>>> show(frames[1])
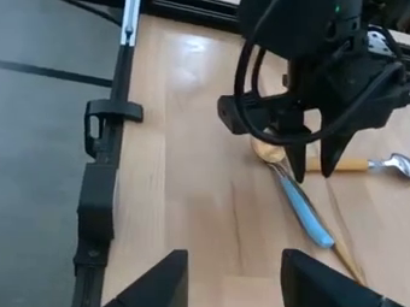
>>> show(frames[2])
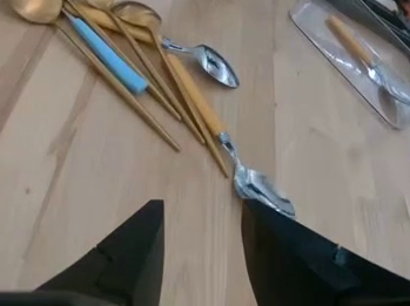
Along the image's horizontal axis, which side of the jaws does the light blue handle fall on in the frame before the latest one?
Right.
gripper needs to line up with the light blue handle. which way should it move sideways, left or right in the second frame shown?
Left.
